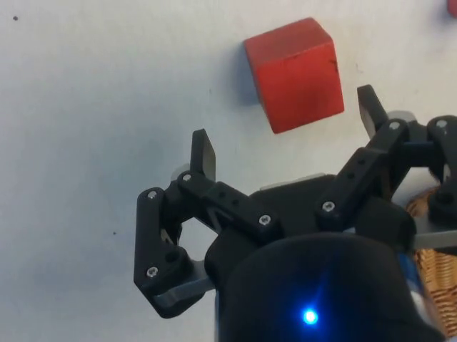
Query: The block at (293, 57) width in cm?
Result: 4.9 cm
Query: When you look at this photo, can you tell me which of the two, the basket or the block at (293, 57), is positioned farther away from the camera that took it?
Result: the basket
